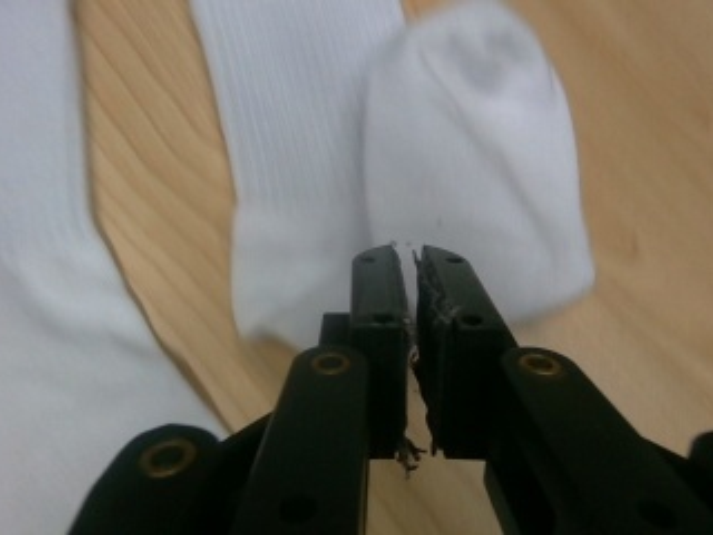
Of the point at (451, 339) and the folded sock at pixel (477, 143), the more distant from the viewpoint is the folded sock at pixel (477, 143).
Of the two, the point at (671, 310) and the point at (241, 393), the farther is the point at (671, 310).
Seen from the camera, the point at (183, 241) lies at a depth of 14.4 centimetres.
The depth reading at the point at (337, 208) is 15.3 centimetres.
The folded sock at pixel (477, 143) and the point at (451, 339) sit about 9.8 centimetres from each other.
